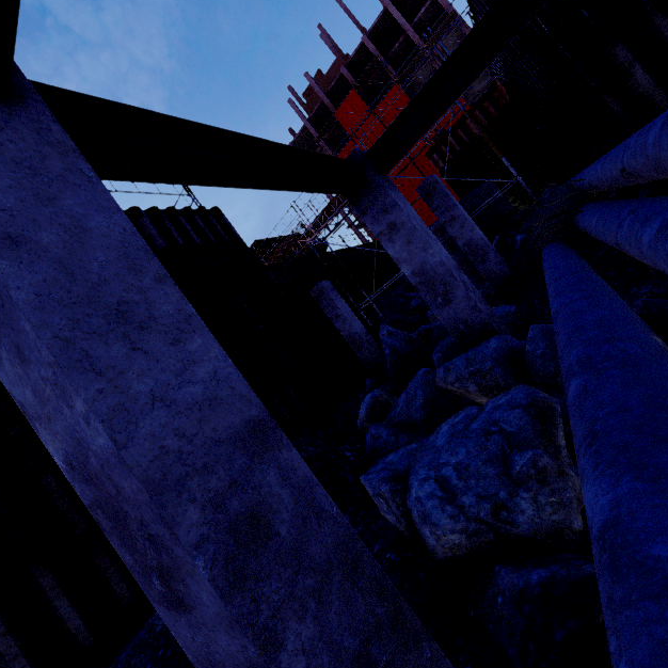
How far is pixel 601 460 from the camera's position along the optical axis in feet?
4.91

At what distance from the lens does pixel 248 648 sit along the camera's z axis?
1127 millimetres

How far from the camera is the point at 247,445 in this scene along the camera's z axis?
1464 millimetres

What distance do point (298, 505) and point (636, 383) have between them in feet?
5.96

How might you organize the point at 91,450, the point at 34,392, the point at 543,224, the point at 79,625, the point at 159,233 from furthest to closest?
1. the point at 543,224
2. the point at 159,233
3. the point at 79,625
4. the point at 34,392
5. the point at 91,450

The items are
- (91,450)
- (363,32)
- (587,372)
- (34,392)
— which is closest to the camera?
(91,450)

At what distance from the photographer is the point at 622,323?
2594 millimetres

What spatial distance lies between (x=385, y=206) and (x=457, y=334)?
2.34 m

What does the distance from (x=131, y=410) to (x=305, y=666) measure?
3.53 feet

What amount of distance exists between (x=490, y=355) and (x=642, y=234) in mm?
1851

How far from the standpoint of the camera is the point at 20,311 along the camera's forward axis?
1.17 metres

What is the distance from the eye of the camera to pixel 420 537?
307cm

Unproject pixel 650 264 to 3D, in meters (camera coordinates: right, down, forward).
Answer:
(2.96, -0.65, 3.21)

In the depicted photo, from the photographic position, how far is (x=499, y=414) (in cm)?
285

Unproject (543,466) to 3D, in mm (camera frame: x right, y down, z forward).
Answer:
(1549, 981, 2528)

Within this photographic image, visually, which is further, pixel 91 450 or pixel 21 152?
pixel 21 152

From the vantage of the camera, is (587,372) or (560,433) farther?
(560,433)

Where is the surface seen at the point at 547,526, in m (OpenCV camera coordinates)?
(1.49, 1.35, 2.39)

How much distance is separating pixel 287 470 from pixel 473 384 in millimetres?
3329

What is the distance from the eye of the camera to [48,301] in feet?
4.08

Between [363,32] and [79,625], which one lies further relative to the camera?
[363,32]

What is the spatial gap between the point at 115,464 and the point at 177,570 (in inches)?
17.2

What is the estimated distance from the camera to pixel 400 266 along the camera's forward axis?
5.60m
